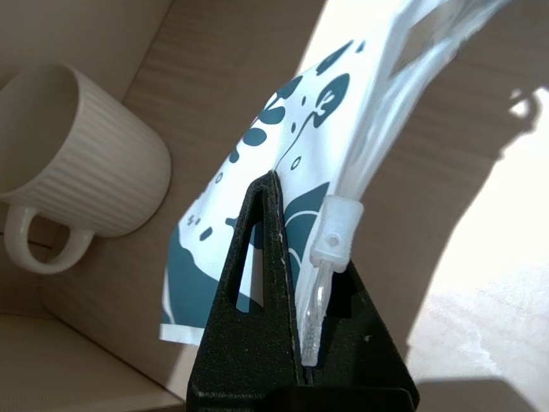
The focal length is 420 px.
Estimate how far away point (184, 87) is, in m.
0.332
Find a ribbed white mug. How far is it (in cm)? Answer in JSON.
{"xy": [71, 159], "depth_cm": 22.6}
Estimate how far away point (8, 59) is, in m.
0.274
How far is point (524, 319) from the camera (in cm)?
19.1
